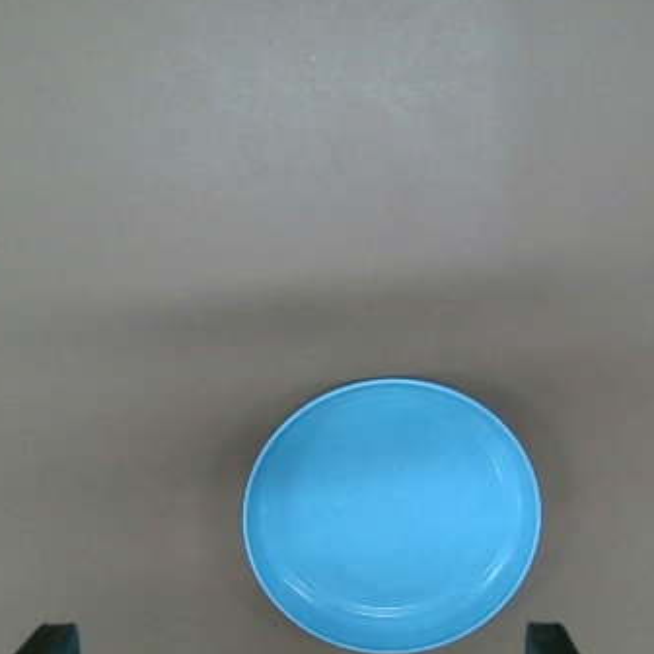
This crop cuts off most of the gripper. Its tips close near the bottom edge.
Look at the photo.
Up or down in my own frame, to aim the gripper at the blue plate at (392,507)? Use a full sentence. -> In the end effector's frame, the vertical direction toward the blue plate at (392,507) is down.
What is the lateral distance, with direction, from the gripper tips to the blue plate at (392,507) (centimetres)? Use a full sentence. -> Laterally, the blue plate at (392,507) lies away from the gripper tips by 3.7 centimetres right.
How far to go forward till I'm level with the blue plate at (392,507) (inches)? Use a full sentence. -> The along-axis distance from the fingertips to the blue plate at (392,507) works out to 13.7 inches.
